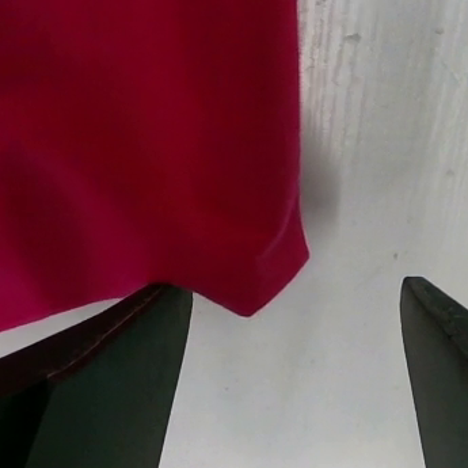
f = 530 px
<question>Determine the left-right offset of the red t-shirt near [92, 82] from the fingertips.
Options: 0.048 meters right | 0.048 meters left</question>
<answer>0.048 meters left</answer>
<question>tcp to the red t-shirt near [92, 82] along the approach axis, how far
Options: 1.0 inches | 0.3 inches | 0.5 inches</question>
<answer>1.0 inches</answer>
